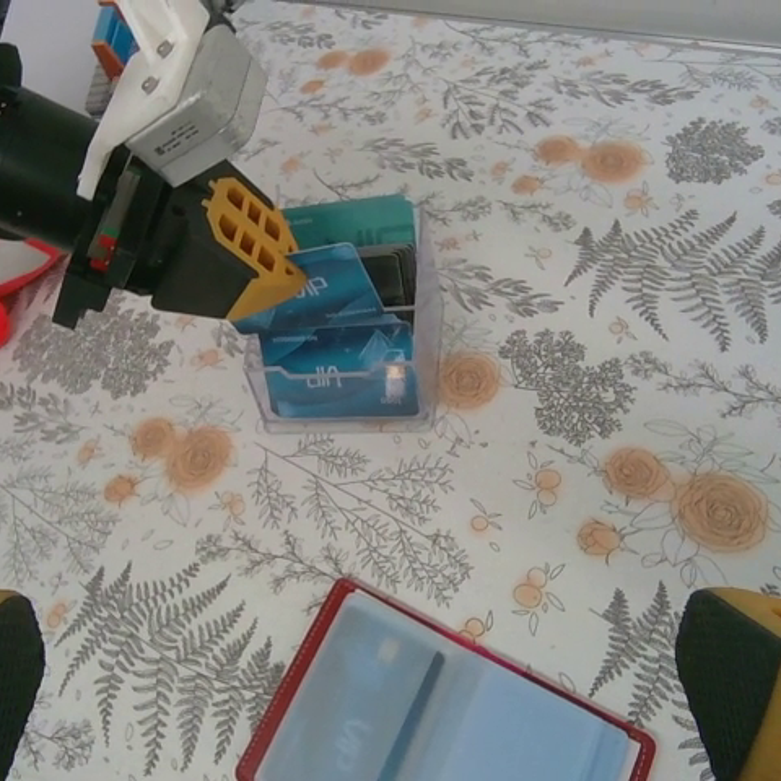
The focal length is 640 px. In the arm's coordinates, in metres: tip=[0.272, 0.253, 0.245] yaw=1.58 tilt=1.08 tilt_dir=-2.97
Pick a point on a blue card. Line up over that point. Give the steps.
Blue card: pixel (339, 296)
Going straight down, the gripper lands at: (511, 750)
Gap right in the image ~ -0.052 m
Gap up in the image ~ 0.200 m
Image right, in the arm's axes = (cos(yaw), sin(yaw)) = (cos(1.58), sin(1.58)) = (-0.009, 1.000)
Image up, in the arm's axes = (-sin(yaw), cos(yaw)) = (-1.000, -0.009)
Move = gap right * image right + gap up * image up = -0.052 * (-0.009, 1.000) + 0.200 * (-1.000, -0.009) = (-0.200, -0.054) m
Goal = tip + move = (0.272, 0.253) + (-0.200, -0.054) = (0.072, 0.199) m
Distance to move = sqrt((-0.200)**2 + (-0.054)**2) = 0.207 m
Lined up to begin with (within 0.02 m)? 0.207 >= 0.02, so no
